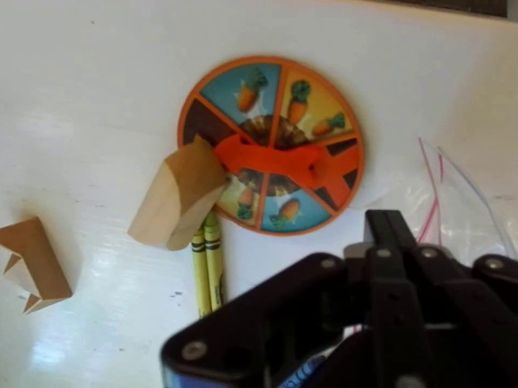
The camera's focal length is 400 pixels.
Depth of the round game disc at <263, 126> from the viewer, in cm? around 19.4 cm
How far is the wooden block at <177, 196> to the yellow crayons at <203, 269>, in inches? around 2.5 in
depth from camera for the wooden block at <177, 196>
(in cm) around 18.9 cm
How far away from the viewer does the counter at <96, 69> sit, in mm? around 195 mm
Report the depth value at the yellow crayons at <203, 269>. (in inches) around 9.3 in
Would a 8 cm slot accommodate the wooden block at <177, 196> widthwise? yes
